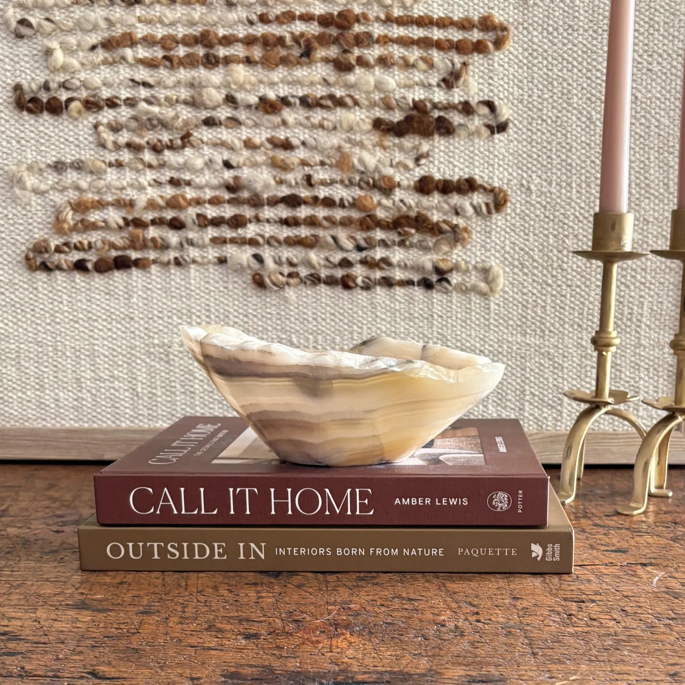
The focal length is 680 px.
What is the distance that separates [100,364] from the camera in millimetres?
681

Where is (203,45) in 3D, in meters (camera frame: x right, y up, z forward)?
(-0.13, 0.28, 0.64)

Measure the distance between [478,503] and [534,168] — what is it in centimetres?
36

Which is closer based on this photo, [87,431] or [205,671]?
[205,671]

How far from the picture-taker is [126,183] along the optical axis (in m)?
0.66

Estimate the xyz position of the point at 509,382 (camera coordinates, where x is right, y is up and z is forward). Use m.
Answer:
(0.16, -0.04, 0.67)

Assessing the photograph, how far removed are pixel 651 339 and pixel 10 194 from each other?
634 mm

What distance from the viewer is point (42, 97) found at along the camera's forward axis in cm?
65

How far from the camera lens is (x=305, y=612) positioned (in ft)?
1.23

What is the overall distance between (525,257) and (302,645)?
43 centimetres

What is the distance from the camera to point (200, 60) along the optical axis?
25.4 inches

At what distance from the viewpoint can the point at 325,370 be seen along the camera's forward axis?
407 mm

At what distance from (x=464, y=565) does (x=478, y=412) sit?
0.27 m

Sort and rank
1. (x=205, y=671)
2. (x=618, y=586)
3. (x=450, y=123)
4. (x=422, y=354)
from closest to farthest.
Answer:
(x=205, y=671) < (x=618, y=586) < (x=422, y=354) < (x=450, y=123)

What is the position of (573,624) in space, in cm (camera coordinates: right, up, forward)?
(12, -15, 36)

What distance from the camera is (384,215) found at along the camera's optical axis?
0.65 m

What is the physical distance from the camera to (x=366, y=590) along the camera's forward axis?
15.6 inches

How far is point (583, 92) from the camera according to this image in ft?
2.07

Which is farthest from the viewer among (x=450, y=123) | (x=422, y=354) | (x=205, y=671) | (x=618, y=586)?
(x=450, y=123)

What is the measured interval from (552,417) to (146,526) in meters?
0.41

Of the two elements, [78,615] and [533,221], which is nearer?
[78,615]

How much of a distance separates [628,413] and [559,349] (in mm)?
133
